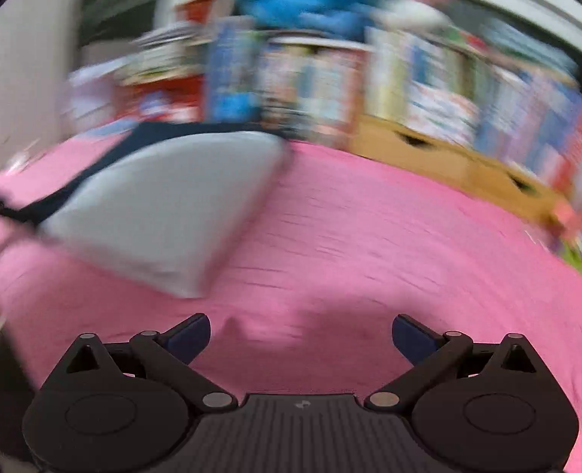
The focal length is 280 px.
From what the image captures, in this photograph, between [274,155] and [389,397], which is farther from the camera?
[274,155]

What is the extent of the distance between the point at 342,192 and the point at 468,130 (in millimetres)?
316

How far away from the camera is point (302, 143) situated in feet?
1.750

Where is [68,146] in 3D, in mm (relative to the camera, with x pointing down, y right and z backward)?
(-196, -472, -446)

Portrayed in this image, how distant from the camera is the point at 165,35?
1.733 ft

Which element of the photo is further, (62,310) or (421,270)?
(421,270)

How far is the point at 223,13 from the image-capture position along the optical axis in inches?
19.29

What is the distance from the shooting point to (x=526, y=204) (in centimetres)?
41.2

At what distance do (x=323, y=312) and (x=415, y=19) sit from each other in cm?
59.7

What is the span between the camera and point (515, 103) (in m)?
0.373

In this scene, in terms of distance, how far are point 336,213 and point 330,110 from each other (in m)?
0.352

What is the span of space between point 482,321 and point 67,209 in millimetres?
370

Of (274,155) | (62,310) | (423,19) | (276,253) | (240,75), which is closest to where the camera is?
(62,310)

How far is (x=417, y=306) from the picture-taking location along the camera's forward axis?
19.6cm

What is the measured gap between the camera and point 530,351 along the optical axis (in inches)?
2.38

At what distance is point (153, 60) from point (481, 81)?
2.415 feet

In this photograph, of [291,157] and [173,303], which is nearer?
[173,303]

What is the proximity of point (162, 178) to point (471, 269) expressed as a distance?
1.023 ft

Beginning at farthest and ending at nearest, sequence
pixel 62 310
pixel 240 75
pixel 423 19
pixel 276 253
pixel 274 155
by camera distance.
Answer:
1. pixel 240 75
2. pixel 423 19
3. pixel 274 155
4. pixel 276 253
5. pixel 62 310

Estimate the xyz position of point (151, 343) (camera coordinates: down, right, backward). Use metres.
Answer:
(0.033, -0.044, -0.077)

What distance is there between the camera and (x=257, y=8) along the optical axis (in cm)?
48.4

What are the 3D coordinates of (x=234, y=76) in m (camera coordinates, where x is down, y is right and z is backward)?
(-0.362, -0.130, -0.566)

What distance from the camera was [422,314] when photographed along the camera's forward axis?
0.190m
